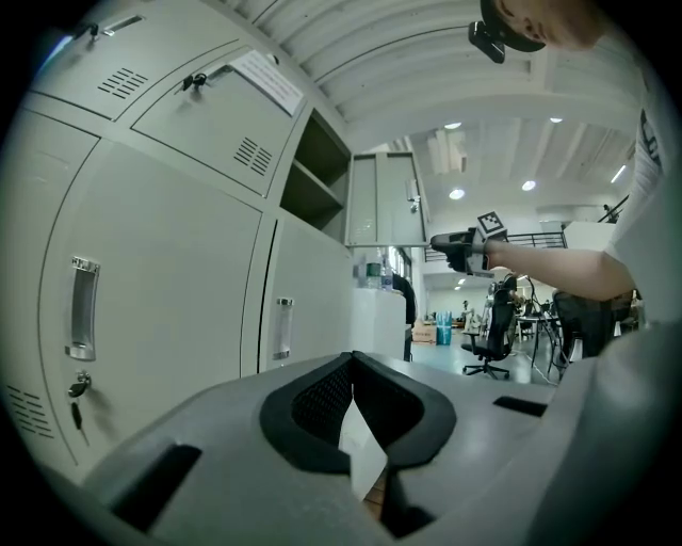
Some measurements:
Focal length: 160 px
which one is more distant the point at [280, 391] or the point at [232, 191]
point at [232, 191]
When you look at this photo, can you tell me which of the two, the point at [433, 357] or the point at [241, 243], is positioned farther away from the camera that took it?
point at [433, 357]
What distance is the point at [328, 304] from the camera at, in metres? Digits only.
0.399
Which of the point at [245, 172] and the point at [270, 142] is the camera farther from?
point at [270, 142]
